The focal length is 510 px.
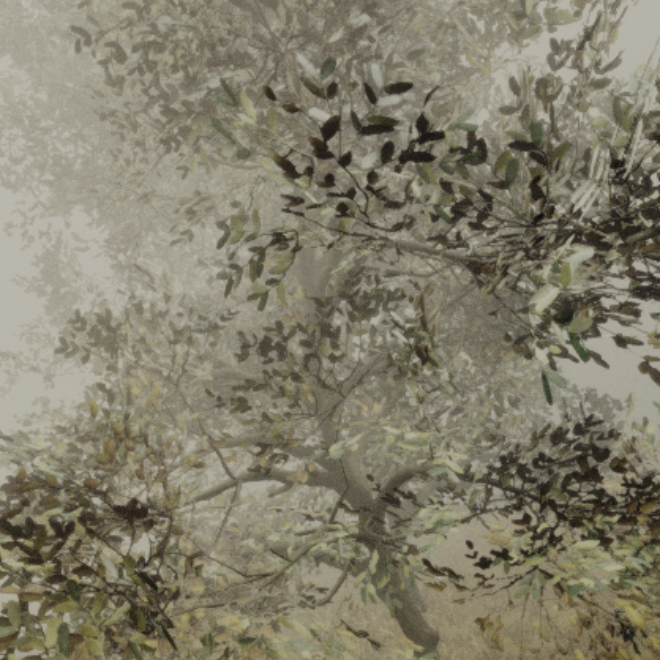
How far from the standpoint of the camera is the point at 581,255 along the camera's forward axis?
7.65ft

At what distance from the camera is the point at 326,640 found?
4.32 metres

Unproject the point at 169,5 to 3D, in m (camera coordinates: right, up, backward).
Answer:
(-1.36, 2.73, -3.96)

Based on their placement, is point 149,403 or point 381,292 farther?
point 381,292

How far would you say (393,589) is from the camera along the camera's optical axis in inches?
226

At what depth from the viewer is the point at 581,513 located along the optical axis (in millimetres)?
5919

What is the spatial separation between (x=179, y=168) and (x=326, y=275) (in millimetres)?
3422

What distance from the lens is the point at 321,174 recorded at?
6453mm

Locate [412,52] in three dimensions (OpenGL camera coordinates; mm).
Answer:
(854, 2977, -5380)

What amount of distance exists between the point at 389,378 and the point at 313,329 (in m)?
3.98

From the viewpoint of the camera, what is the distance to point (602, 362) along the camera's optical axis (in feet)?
15.9

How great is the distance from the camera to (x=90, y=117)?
8.96 m

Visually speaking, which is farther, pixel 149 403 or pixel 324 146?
pixel 149 403

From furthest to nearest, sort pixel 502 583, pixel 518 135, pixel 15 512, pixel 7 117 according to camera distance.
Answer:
pixel 502 583, pixel 7 117, pixel 15 512, pixel 518 135

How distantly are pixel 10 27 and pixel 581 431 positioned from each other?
996 cm

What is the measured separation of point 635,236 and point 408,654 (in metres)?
3.43

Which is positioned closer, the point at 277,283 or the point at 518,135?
the point at 518,135

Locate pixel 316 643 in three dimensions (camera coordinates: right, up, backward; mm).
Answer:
(-407, -7093, -11984)

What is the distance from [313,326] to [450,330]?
16.8 ft

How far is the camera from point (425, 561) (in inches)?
185

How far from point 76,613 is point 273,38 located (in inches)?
203

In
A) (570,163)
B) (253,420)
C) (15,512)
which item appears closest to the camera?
(570,163)

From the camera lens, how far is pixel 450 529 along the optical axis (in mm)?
5464
